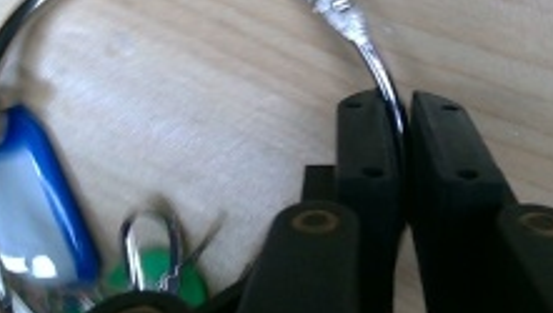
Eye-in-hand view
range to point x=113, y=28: 0.114 meters.
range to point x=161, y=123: 0.117 meters.
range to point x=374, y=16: 0.106 meters.
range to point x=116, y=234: 0.123 meters.
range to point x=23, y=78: 0.120 meters.
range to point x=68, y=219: 0.123 meters.
